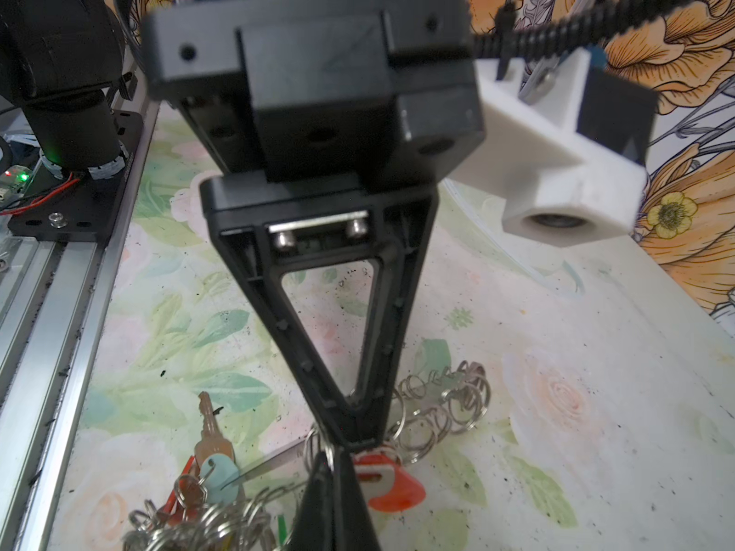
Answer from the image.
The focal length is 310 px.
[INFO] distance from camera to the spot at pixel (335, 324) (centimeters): 27.0
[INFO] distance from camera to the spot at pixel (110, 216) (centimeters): 25.5
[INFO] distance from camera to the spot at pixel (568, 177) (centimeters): 10.7
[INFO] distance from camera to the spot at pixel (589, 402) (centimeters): 31.0
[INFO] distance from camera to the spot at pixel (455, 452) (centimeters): 23.6
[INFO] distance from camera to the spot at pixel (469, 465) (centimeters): 23.3
